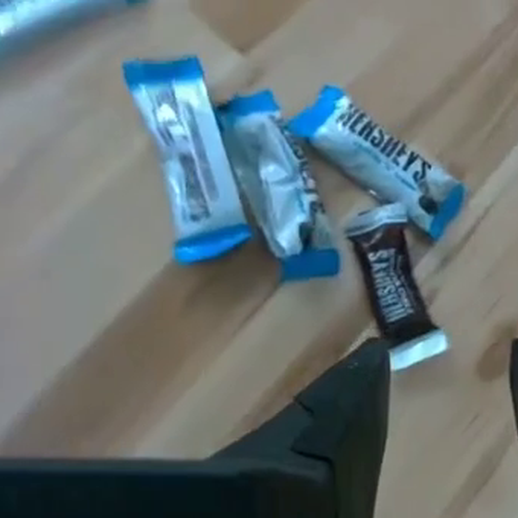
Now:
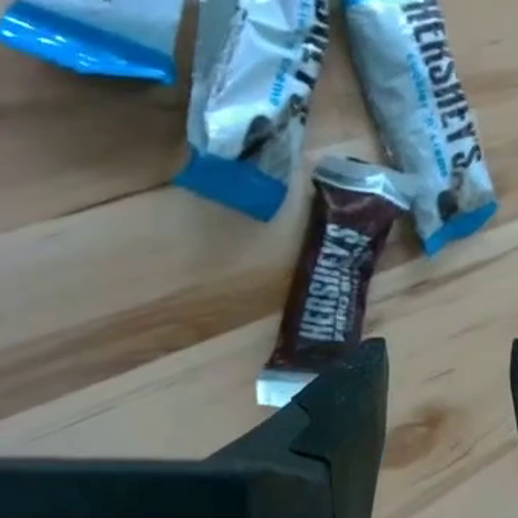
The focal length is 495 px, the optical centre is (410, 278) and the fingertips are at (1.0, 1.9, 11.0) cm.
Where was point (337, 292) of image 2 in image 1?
[394, 287]
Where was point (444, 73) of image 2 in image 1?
[379, 138]
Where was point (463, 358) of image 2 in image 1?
[503, 287]
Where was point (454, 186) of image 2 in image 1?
[424, 191]
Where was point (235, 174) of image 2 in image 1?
[307, 258]
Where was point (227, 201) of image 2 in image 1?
[311, 275]
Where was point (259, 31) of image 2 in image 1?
[276, 184]
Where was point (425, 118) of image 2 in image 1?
[384, 167]
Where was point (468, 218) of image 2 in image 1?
[448, 203]
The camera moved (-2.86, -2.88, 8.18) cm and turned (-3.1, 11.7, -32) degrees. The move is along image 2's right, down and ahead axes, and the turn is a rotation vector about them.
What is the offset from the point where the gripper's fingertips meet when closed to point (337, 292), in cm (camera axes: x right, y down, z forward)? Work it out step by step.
Same point in image 1: (394, 287)
Lens distortion: small
Without the rotation = (394, 287) rotated by (3.1, -11.7, 32) degrees = (301, 223)
Parallax in y = 223 - 292 = -69 px
Pixels from centre = 223 - 278 = -55 px
Depth = (focal length * move down - pixels from centre * move ahead) / parallax = (495 * (-2.88) - (-55) * 8.18) / (-69) = (-1425.6 - (-449.9)) / (-69) = -975.7 / (-69) = 14.1 cm
Right of the camera = (x - centre x) * depth / focal length = (337 - 410) * 14.1 / 495 = -2.1 cm
Down from the camera = (y - centre y) * depth / focal length = (292 - 278) * 14.1 / 495 = 0.4 cm
From the fingertips = (right, down, depth) - fingertips = (-2.1, 0.4, 14.1) - (1.0, 1.9, 11.0) = (-3.1, -1.5, 3.1) cm
If I closed now, would that point be between the fingertips? no
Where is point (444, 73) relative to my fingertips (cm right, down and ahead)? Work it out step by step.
Same point in image 1: (379, 138)
Lens distortion: small
Without the rotation = (379, 138) rotated by (3.1, -11.7, 32) degrees = (369, 84)
Parallax in x = 369 - 444 = -75 px
Pixels from centre = 369 - 410 = -41 px
Depth = (focal length * move right - pixels from centre * move ahead) / parallax = (495 * (-2.86) - (-41) * 8.18) / (-75) = (-1415.7 - (-335.38)) / (-75) = -1080.32 / (-75) = 14.4 cm
Right of the camera = (x - centre x) * depth / focal length = (444 - 410) * 14.4 / 495 = 1.0 cm
Down from the camera = (y - centre y) * depth / focal length = (73 - 278) * 14.4 / 495 = -6.0 cm
From the fingertips = (right, down, depth) - fingertips = (1.0, -6.0, 14.4) - (1.0, 1.9, 11.0) = (0.0, -7.9, 3.4) cm
If I closed now, would that point be between the fingertips? no
